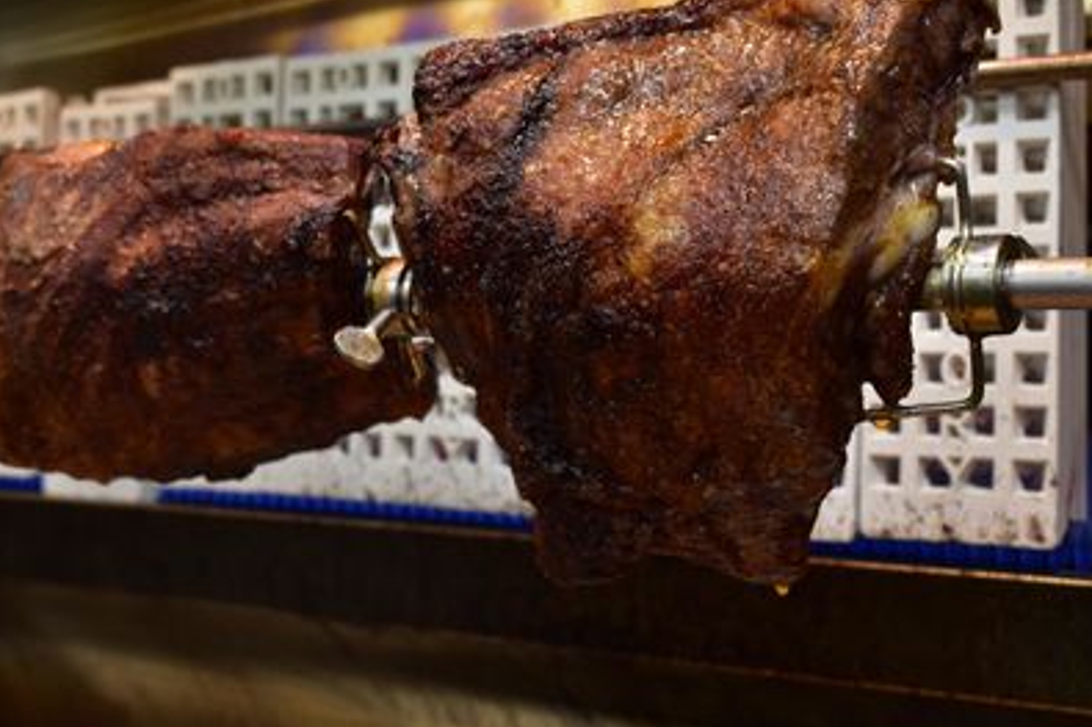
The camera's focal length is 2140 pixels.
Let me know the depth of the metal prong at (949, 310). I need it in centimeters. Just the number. 73
